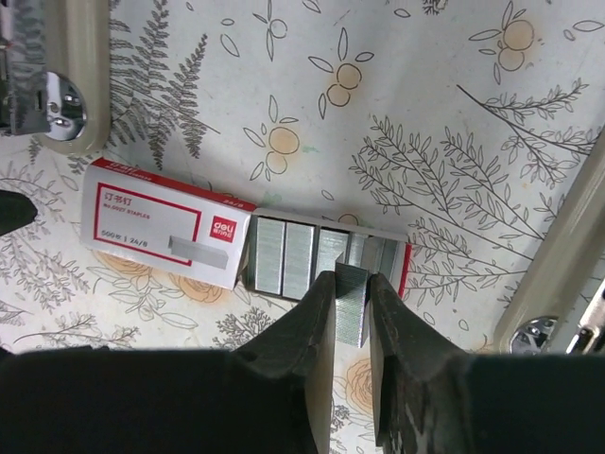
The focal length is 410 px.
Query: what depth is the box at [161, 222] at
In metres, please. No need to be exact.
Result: Around 0.17 m.
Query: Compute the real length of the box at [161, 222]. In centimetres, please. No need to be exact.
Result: Around 7 cm.
